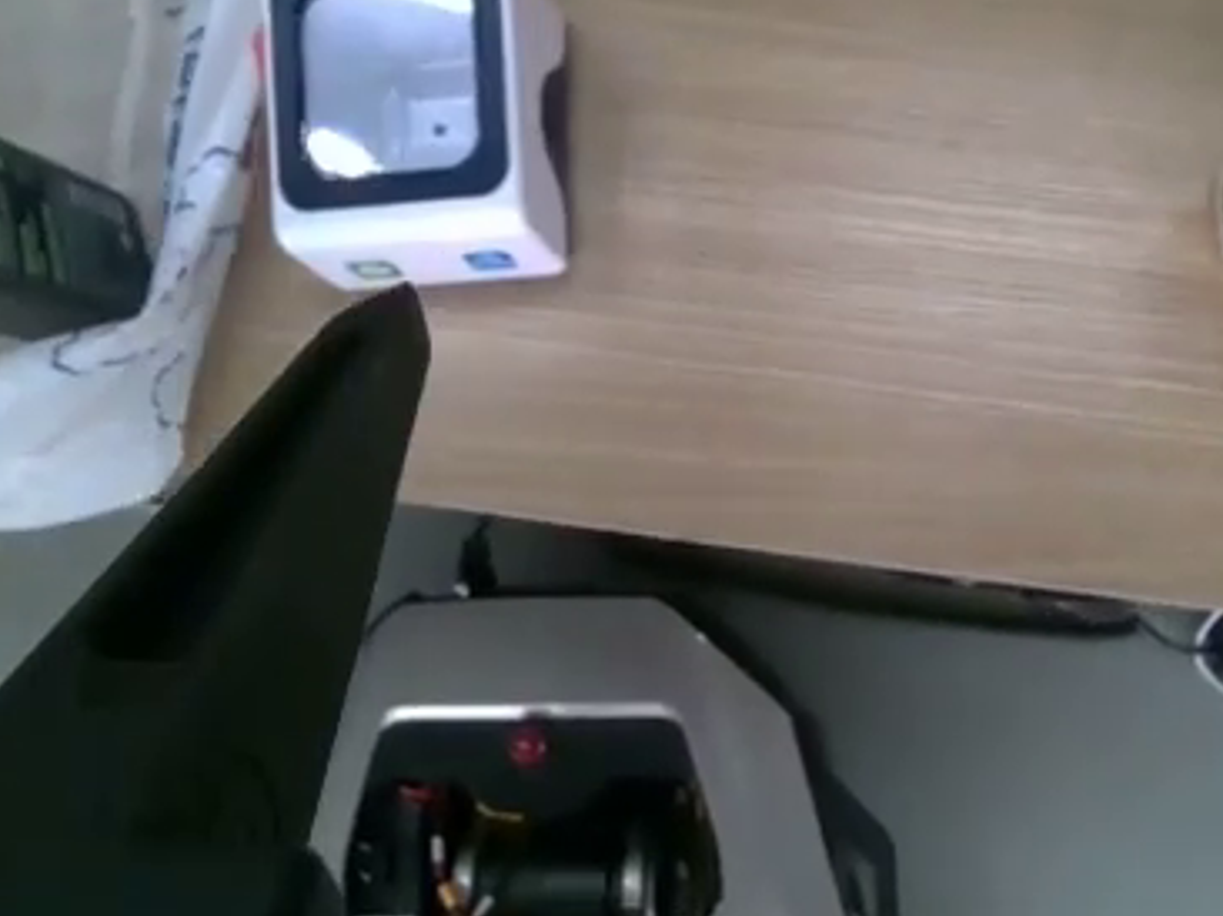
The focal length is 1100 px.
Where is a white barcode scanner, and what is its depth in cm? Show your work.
Location: (419, 101)
Opposite edges: (268, 118), (565, 106)
Span in the image = sqrt((565 - 268)^2 + (118 - 106)^2) = 297 px
Physical span ≈ 10.7 cm
Depth = focal length * physical span / span in the image = 1100 * 10.7 / 297 = 39.6 cm
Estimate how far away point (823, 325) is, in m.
0.409
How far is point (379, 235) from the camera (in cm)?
37.8
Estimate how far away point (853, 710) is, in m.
1.063
